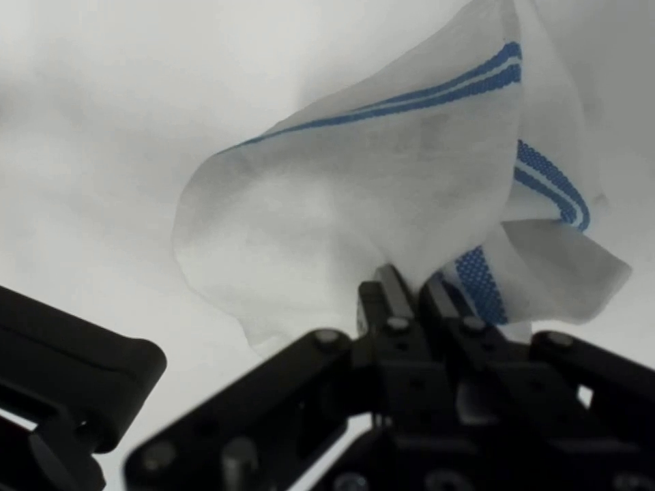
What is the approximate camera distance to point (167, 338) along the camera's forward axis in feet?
1.574

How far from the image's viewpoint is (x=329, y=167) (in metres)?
0.179

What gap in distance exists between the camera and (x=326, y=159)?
18.1cm

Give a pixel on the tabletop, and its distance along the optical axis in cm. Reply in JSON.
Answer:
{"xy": [79, 54], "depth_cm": 38.3}

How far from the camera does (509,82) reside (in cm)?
16.9

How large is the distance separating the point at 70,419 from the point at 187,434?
0.472 ft

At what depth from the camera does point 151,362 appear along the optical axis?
24.0cm

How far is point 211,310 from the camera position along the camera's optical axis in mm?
459

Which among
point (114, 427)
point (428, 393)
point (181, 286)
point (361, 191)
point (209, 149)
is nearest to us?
point (428, 393)

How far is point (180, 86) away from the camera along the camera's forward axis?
1.252 feet

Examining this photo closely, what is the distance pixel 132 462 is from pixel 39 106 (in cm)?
41.0

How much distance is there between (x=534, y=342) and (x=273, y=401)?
6.9cm

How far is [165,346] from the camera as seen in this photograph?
1.587 feet

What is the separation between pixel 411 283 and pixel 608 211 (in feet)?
0.930

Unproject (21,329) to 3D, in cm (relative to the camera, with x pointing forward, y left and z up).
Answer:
(22.5, 14.0, -3.9)

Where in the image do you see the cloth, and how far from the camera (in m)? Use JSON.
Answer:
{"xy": [406, 184], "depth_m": 0.170}

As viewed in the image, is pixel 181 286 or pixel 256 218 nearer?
pixel 256 218

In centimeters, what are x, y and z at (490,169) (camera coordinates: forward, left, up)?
(16.3, -5.2, 2.5)

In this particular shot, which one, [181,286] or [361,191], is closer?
[361,191]
